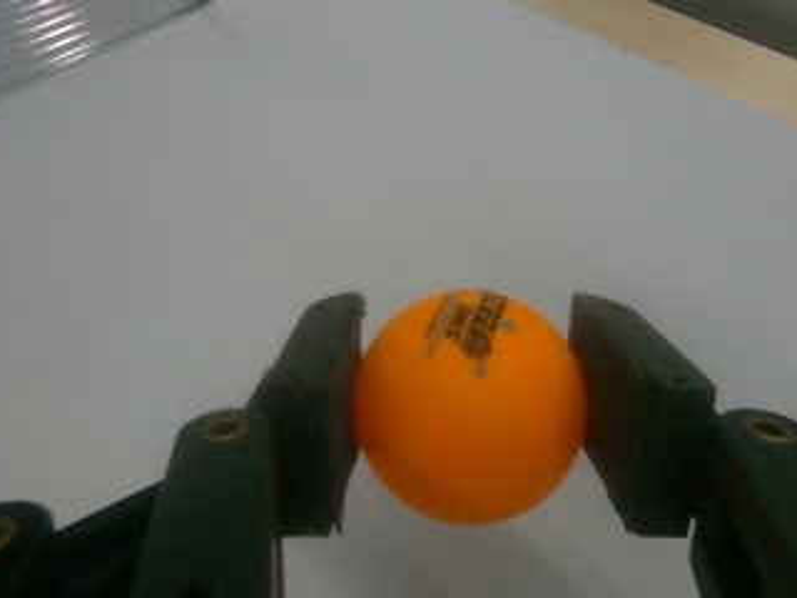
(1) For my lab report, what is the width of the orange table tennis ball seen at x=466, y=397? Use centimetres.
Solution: 3.3 centimetres
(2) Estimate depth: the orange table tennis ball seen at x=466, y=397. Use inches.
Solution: 2.7 inches
